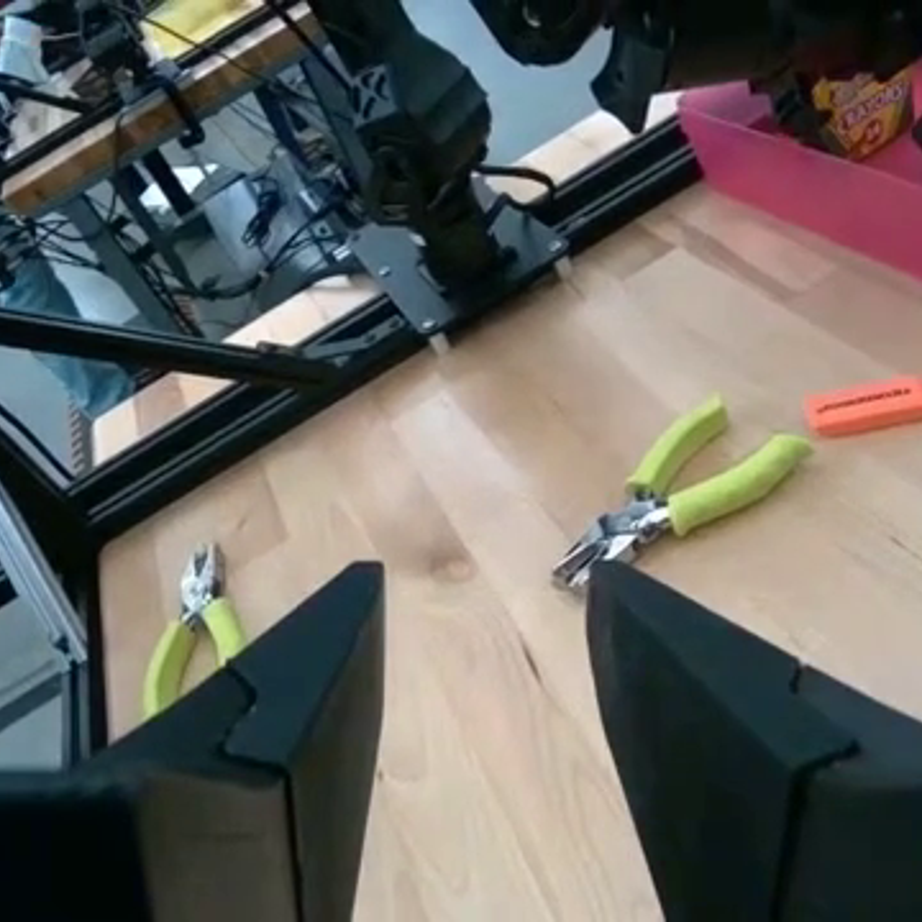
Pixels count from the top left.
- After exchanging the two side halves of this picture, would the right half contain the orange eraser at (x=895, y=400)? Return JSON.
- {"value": "no"}
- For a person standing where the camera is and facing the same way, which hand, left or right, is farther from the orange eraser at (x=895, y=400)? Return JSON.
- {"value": "left"}
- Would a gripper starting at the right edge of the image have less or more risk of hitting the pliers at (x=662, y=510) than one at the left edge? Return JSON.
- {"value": "more"}
